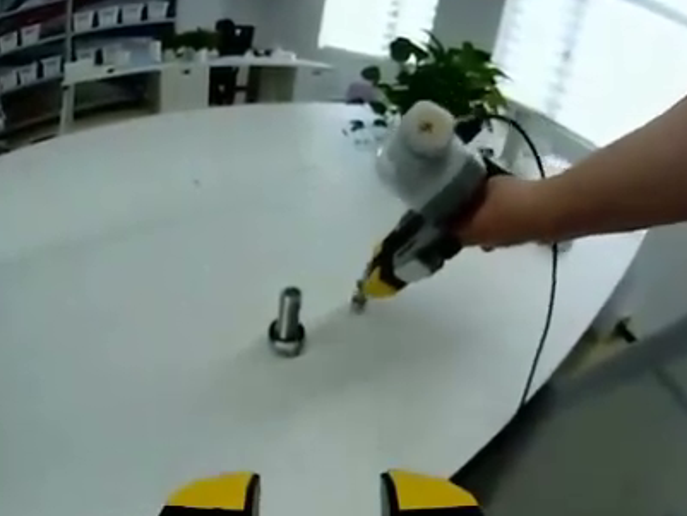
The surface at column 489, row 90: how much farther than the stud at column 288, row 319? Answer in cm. 61.0
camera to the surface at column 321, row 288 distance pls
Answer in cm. 42.5
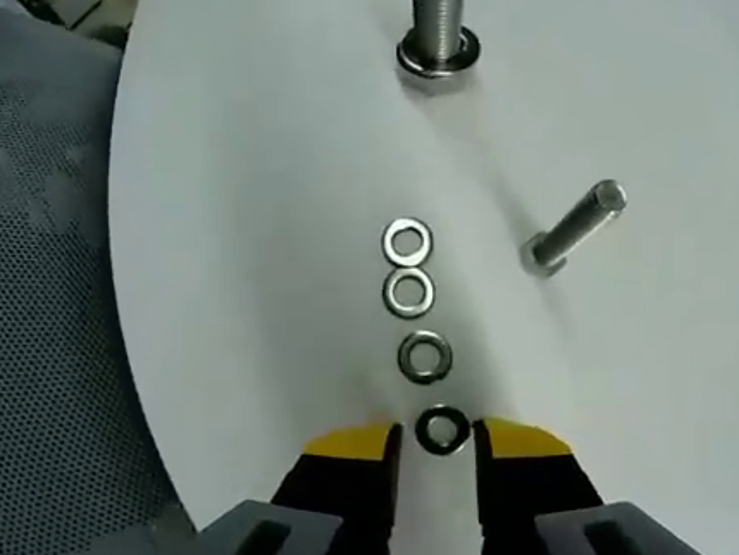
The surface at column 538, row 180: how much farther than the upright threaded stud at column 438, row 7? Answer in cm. 2.8
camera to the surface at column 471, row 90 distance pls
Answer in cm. 14.7
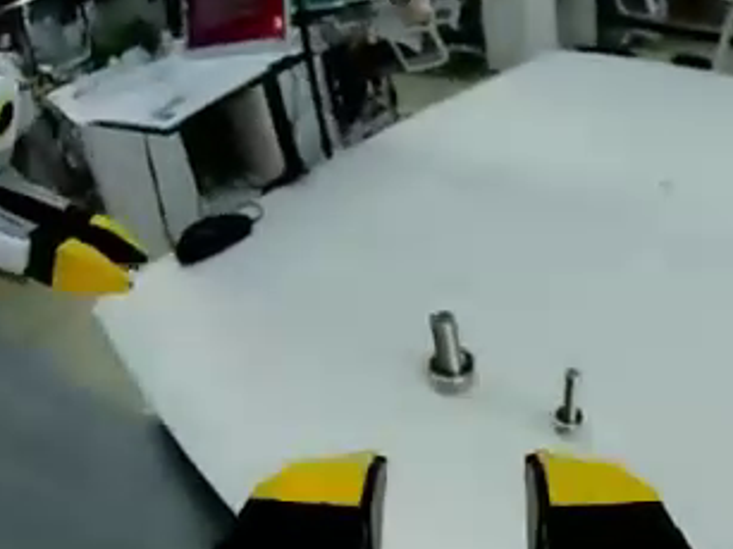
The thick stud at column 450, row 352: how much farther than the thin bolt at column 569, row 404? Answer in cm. 5.3
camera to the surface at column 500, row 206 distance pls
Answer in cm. 58.9
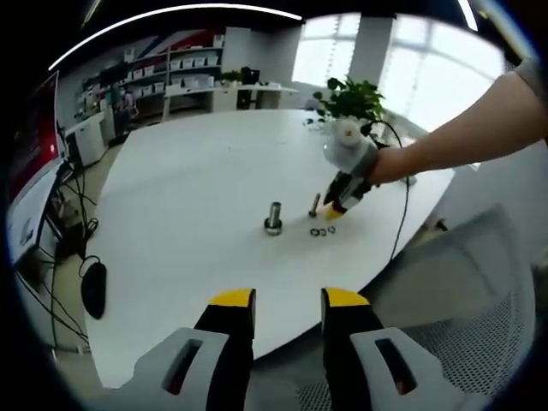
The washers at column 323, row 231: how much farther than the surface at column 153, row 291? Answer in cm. 15.9
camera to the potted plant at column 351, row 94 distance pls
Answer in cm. 79.4
